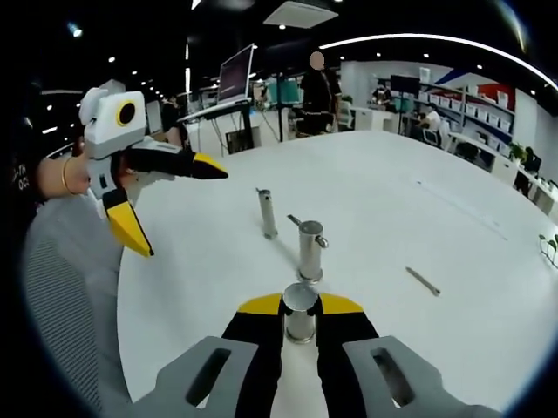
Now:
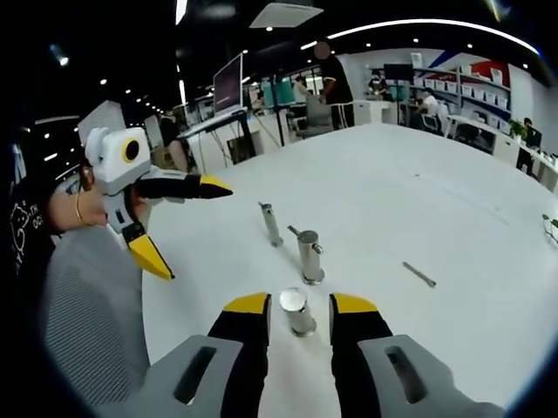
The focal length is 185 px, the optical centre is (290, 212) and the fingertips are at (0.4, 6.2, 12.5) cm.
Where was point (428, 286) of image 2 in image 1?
[432, 294]
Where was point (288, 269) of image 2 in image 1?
[282, 264]
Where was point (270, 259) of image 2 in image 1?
[263, 252]
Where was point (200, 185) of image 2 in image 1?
[193, 162]
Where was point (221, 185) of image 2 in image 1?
[216, 166]
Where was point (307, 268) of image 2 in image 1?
[306, 264]
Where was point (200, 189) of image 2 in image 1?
[194, 167]
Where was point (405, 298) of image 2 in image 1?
[408, 305]
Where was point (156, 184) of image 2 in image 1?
[148, 155]
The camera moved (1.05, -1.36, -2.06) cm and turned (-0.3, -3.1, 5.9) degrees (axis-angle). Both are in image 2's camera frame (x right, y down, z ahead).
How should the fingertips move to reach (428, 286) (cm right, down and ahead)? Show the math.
Match in image 1: (432, 294)
Lens distortion: too large to triangulate
Depth ≈ 15.3 cm
Right of the camera ≈ 15.5 cm
Down from the camera ≈ 8.3 cm
Offset = (right, down, depth) − fingertips = (15.5, 8.3, 15.3) − (0.4, 6.2, 12.5) = (15.1, 2.1, 2.8) cm
Between the fingers? no
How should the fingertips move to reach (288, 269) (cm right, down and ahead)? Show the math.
Match in image 1: (282, 264)
Lens distortion: small
Corrected for the turn = (282, 264) rotated by (0.3, 3.1, -5.9) degrees = (297, 263)
Shift in x = 297 − 288 = 9 px, too small to triangulate
Depth ≈ 21.8 cm
Right of the camera ≈ -0.3 cm
Down from the camera ≈ 6.9 cm
Offset = (right, down, depth) − fingertips = (-0.3, 6.9, 21.8) − (0.4, 6.2, 12.5) = (-0.7, 0.7, 9.3) cm
Between the fingers? no
